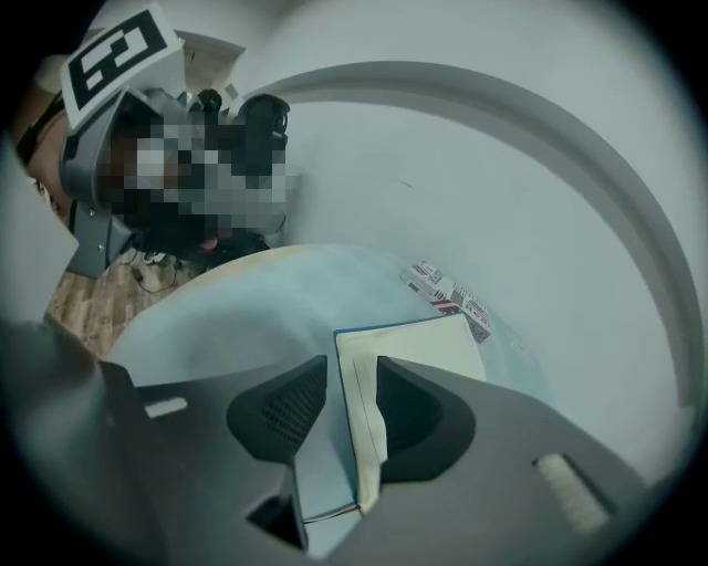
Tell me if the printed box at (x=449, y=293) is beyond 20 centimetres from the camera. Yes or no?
yes

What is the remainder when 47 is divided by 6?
Five

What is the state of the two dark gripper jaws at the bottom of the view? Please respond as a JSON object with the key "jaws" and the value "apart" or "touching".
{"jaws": "apart"}

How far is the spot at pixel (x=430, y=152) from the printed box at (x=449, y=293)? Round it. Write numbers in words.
sixty-one centimetres

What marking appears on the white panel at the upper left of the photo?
The panel bears a black, blocky, square marker pattern.

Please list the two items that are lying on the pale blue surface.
A book or notebook; a printed box or label

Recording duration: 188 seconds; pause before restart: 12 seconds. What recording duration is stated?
The stated recording duration is 188 seconds.

